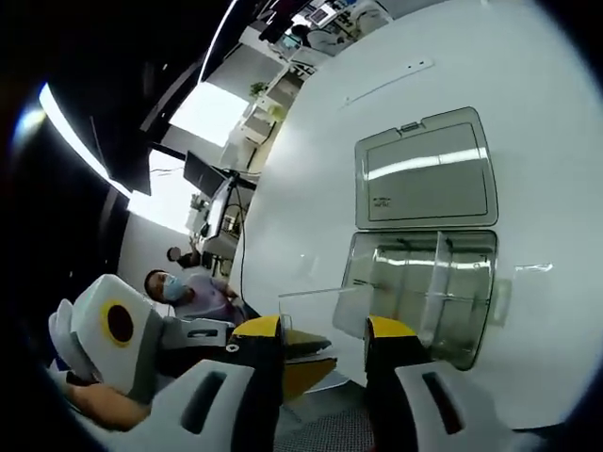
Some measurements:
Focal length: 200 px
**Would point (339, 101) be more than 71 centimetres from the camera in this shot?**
No

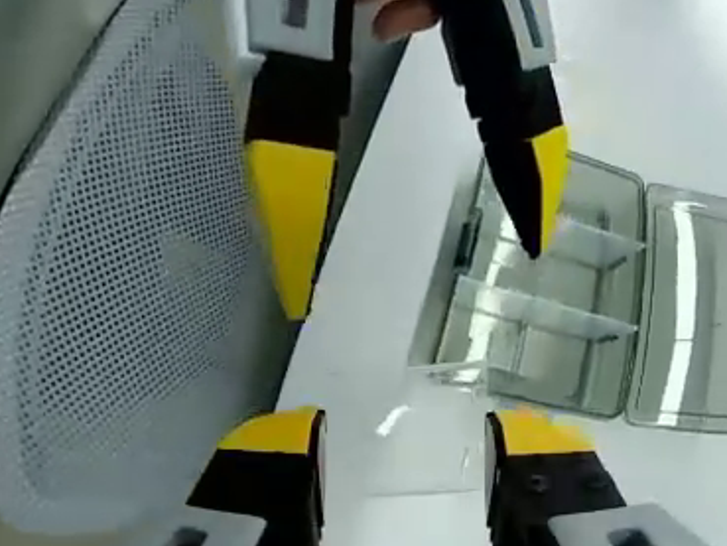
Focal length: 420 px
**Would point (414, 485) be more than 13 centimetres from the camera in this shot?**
Yes

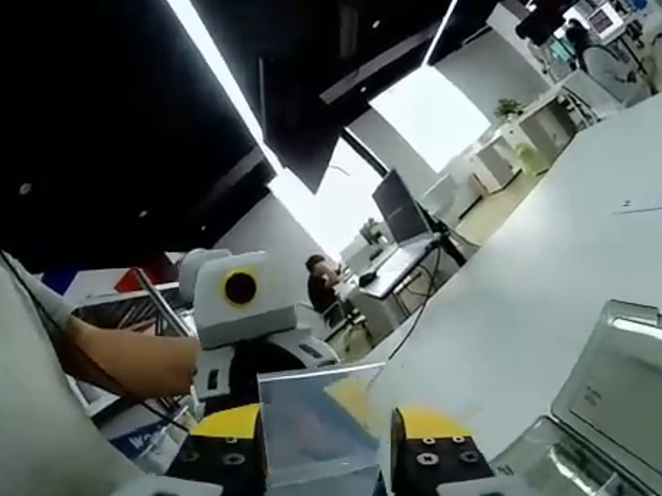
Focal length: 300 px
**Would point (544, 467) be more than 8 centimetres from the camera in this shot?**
Yes

